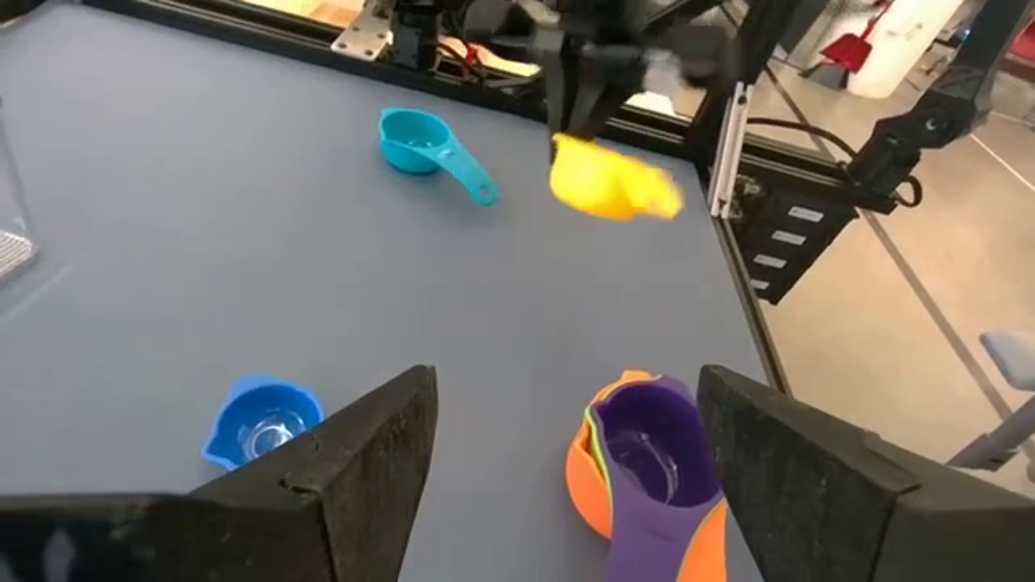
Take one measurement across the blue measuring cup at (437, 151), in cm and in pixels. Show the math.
Actual size ≈ 10.6 cm
Edge pixels: (380, 127), (486, 172)
Size in pixels = √((486 − 380)² + (172 − 127)²) = 115 px
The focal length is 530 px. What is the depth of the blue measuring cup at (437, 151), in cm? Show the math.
Depth = focal length × actual size / size in pixels = 530 × 10.6 / 115 = 48.9 cm
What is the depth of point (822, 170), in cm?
68.1
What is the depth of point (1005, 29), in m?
0.514
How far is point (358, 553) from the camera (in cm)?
6.9
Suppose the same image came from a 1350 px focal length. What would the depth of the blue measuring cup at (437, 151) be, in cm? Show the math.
Depth = focal length × actual size / size in pixels = 1350 × 10.6 / 115 = 124.4 cm
